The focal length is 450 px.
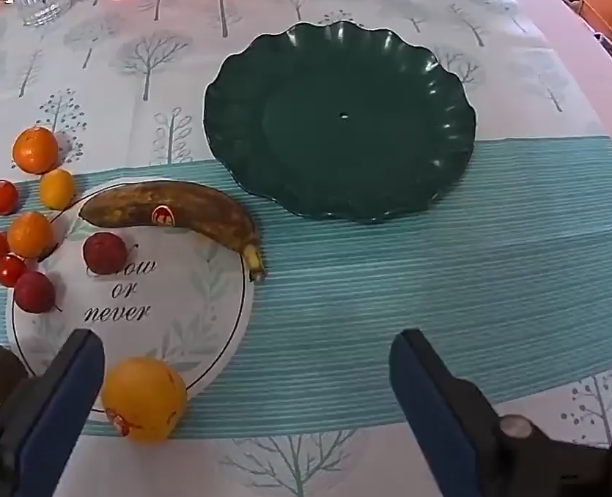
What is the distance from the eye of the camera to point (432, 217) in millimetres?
354

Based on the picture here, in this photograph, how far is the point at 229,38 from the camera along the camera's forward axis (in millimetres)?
462

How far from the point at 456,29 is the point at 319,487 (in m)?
0.50

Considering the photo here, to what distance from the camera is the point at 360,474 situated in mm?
263

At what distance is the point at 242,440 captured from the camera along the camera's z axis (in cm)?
27.2

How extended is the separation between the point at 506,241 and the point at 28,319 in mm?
390

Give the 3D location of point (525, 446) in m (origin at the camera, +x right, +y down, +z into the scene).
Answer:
(0.045, 0.040, 0.077)

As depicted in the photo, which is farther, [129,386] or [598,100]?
[598,100]

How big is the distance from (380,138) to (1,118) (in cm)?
41.4

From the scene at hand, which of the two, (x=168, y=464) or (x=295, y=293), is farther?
(x=295, y=293)

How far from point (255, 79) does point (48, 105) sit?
0.23 meters

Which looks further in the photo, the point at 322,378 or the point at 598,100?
the point at 598,100

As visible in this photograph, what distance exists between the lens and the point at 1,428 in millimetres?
72

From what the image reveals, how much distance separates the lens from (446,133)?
371mm

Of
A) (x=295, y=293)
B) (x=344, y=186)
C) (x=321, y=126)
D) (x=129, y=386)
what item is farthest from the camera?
(x=321, y=126)

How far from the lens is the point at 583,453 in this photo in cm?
7.4

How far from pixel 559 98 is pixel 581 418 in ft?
1.11

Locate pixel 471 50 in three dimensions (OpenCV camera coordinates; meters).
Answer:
(0.198, -0.222, 0.458)

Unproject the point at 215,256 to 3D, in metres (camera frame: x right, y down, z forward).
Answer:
(-0.068, 0.006, 0.334)

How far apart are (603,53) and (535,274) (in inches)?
15.63

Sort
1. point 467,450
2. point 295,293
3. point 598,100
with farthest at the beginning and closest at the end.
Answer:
point 598,100
point 295,293
point 467,450

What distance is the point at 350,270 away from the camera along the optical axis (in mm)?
331

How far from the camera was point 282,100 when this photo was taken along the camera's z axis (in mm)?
401
